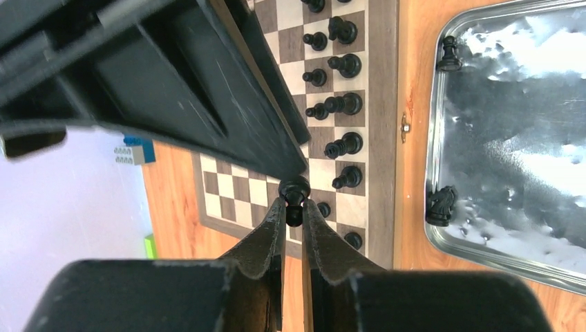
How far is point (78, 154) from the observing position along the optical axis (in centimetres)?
50.7

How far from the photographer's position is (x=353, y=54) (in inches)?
9.52

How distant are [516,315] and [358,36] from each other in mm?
244

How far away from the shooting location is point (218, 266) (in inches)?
1.35

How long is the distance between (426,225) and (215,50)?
221 mm

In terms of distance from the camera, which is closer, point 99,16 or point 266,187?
point 99,16

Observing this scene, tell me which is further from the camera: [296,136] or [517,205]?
[517,205]

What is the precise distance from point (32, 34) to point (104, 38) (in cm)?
3.1

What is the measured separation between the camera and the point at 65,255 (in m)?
0.502

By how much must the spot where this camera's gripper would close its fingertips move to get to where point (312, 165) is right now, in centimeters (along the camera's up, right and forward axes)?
(2.1, 1.5, 14.5)

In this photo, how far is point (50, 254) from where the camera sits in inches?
19.12

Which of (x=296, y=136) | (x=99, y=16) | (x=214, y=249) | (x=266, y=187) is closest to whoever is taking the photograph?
(x=99, y=16)

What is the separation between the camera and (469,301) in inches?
1.26

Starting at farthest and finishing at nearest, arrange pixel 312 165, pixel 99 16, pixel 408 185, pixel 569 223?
1. pixel 312 165
2. pixel 408 185
3. pixel 569 223
4. pixel 99 16

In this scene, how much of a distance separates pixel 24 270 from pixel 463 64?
64.4 cm

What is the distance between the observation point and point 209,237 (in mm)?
476

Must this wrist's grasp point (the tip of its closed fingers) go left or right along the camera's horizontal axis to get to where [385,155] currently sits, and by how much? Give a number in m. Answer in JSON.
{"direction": "right", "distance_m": 0.073}

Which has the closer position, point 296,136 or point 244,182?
point 296,136

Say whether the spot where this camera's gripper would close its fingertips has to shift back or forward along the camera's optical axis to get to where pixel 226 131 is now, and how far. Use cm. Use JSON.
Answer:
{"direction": "back", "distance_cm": 3.1}

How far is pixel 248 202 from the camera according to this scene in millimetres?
362

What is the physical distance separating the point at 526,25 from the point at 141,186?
0.624 meters

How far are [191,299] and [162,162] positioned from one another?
0.535 metres

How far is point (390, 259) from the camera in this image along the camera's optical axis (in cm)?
26.4

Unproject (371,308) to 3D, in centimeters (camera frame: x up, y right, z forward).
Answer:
(-1.5, 0.8, 3.2)

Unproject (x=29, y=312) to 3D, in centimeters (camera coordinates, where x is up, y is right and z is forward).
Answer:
(-22.7, -42.7, 47.0)

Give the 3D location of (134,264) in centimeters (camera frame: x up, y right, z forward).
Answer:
(-1.1, -1.9, 3.4)

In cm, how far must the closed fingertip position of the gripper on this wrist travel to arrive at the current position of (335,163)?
13.5
